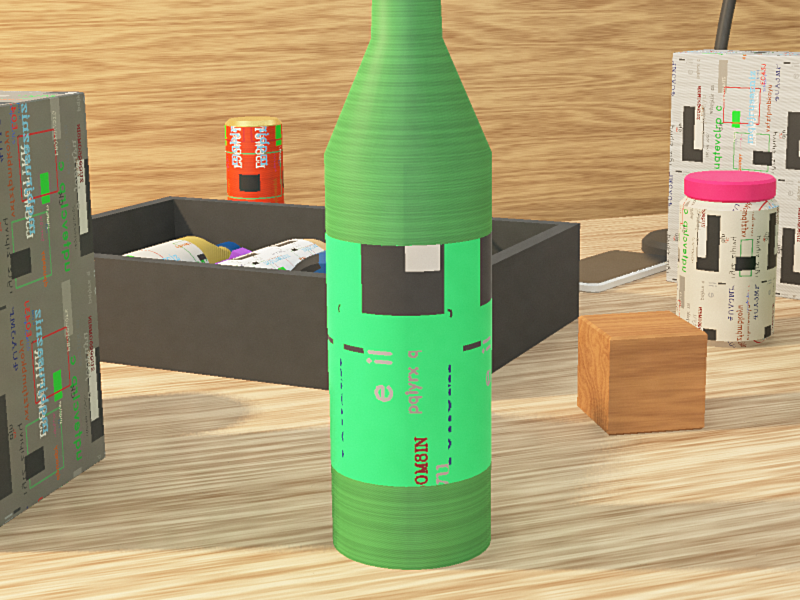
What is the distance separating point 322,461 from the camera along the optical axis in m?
0.819

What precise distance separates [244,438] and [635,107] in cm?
89.5

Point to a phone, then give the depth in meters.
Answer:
(617, 269), 1.293 meters

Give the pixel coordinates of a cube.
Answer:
[641,372]

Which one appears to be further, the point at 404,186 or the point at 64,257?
the point at 64,257

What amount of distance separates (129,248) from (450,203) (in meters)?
0.641

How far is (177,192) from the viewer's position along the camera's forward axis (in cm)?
147.4

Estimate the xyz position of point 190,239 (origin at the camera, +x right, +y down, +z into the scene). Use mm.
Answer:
(-167, -48, 1171)

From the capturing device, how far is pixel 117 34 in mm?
1423

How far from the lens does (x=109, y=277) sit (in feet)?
3.337

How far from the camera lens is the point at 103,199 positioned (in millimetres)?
1450

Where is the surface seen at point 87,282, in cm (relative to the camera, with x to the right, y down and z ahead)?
(-17.0, -0.9, 79.8)

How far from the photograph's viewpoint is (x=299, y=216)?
1228 millimetres

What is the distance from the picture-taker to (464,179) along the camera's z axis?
2.098 ft

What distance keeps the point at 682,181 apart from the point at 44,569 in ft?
2.424

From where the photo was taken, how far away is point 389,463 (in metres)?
0.659

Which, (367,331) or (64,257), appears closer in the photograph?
(367,331)

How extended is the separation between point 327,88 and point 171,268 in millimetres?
554

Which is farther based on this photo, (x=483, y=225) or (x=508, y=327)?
(x=508, y=327)
